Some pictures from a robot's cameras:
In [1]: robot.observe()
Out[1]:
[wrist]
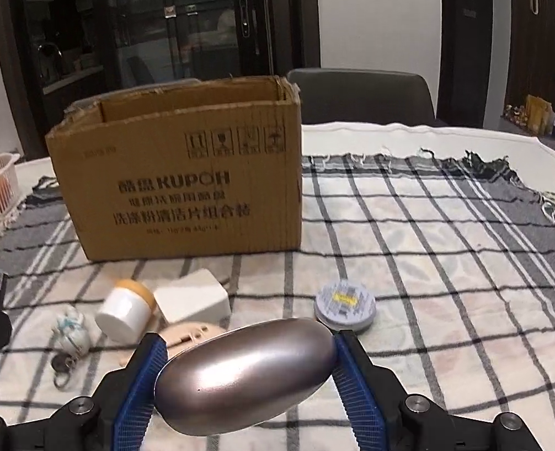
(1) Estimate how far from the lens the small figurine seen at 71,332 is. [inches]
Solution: 8.9 in
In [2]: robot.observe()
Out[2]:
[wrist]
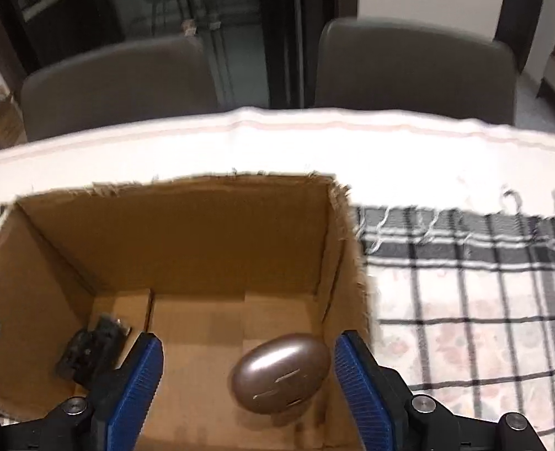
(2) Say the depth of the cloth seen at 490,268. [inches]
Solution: 12.4 in
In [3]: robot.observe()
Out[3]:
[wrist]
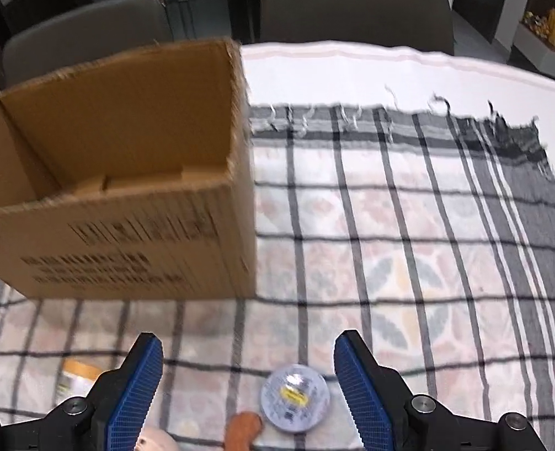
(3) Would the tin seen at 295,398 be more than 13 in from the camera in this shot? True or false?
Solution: false
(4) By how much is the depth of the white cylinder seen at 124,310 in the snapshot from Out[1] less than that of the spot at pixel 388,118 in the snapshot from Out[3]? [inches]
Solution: 6.5 in
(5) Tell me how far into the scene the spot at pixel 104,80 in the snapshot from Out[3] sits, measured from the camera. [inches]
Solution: 9.4 in
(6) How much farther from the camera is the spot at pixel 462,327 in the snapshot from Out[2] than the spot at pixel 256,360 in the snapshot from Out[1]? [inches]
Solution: 7.5 in
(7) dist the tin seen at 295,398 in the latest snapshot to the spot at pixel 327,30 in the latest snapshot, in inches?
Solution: 22.4 in
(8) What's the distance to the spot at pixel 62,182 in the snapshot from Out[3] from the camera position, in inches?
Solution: 13.1 in
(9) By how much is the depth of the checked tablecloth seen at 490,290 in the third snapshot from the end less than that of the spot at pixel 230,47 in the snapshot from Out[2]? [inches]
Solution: 40.2 in
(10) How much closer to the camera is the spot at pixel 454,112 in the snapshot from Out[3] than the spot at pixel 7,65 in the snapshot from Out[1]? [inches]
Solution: 30.1 in
